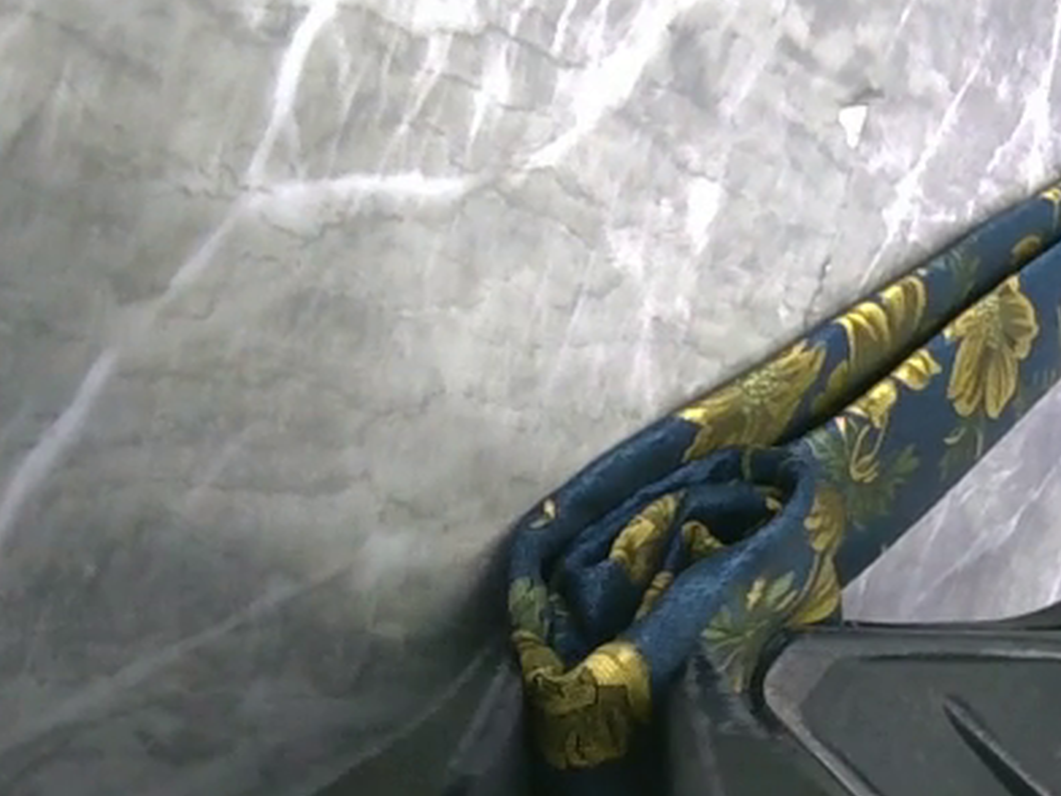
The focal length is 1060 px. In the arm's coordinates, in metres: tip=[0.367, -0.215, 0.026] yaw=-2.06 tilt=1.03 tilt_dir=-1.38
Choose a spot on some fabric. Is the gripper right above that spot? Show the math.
Fabric: at (715, 537)
Going straight down, the gripper lands at: (531, 631)
Gap right in the image ≈ 0.024 m
Gap up in the image ≈ 0.013 m
Image right, in the arm's axes = (cos(yaw), sin(yaw)) = (cos(-2.06), sin(-2.06)) = (-0.470, -0.883)
Image up, in the arm's axes = (-sin(yaw), cos(yaw)) = (0.883, -0.470)
Move = gap right * image right + gap up * image up = 0.024 * (-0.470, -0.883) + 0.013 * (0.883, -0.470) = (0.000, -0.027) m
New position = tip + move = (0.367, -0.215) + (0.000, -0.027) = (0.367, -0.242) m
Length of the move = sqrt(0.000^2 + (-0.027)^2) = 0.027 m
Lined up (within 0.02 m)? 0.027 >= 0.02, so no
